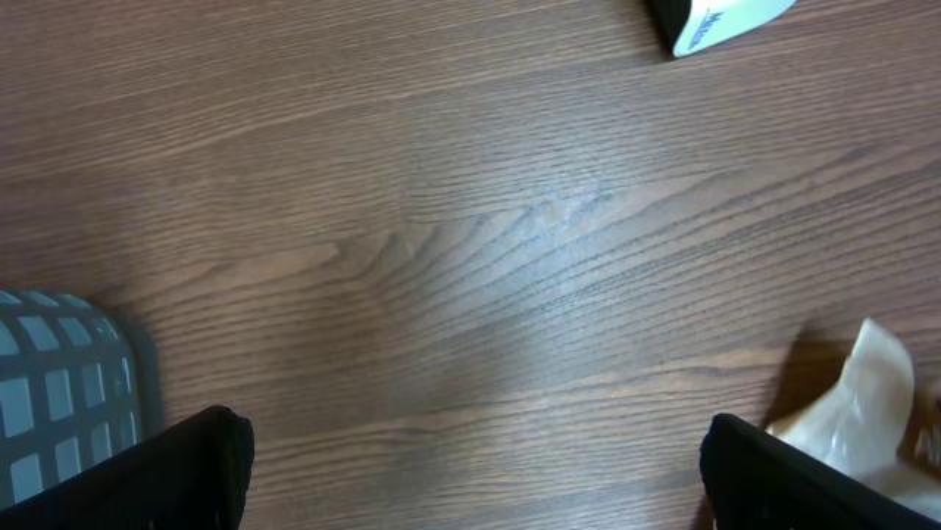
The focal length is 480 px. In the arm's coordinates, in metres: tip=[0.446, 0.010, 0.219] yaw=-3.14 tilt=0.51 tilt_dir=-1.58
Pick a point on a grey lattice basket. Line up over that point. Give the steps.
Grey lattice basket: pixel (80, 384)
Spot straight below the gripper: (467, 336)
Offset right in the image ≈ -0.190 m
Offset up in the image ≈ -0.020 m
Image right, in the arm's axes = (cos(yaw), sin(yaw)) = (cos(-3.14), sin(-3.14)) = (-1.000, -0.002)
Image up, in the arm's axes = (-sin(yaw), cos(yaw)) = (0.002, -1.000)
Move = offset right × image right + offset up × image up = -0.190 × (-1.000, -0.002) + (-0.020) × (0.002, -1.000) = (0.190, 0.020) m
Goal = tip + move = (0.446, 0.010) + (0.190, 0.020) = (0.636, 0.030) m
Distance to move = √(0.190² + 0.020²) = 0.191 m
Lined up before the move (within 0.02 m)? 0.191 ≥ 0.02, so no
